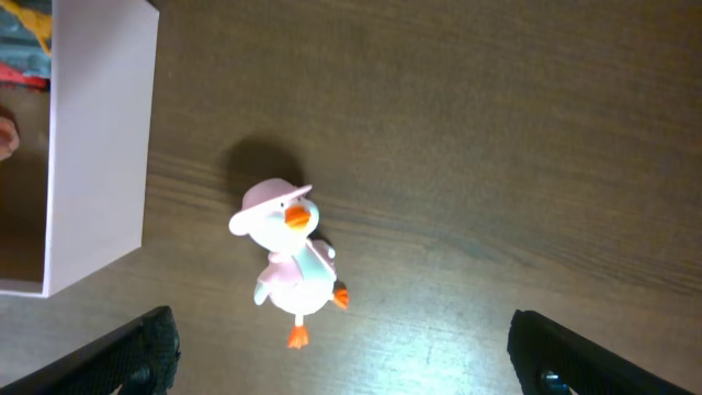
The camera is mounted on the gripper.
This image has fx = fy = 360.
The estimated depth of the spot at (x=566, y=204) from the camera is 12.5 inches.
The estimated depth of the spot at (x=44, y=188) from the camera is 10.9 inches.
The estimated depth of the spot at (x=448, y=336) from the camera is 12.8 inches.
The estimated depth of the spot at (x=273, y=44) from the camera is 11.1 inches.
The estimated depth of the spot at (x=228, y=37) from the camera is 10.9 inches.
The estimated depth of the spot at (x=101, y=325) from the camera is 11.7 inches.
